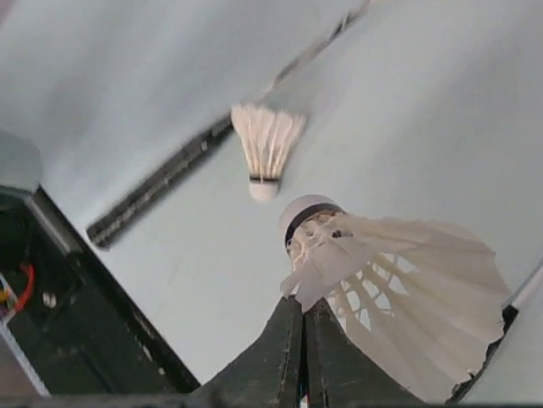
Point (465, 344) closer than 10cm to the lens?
No
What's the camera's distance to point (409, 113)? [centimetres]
44.8cm
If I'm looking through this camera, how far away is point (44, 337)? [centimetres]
56.8cm
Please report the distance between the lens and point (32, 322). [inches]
22.8in
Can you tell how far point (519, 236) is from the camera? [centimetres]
39.1cm
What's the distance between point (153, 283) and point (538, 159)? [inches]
14.5in
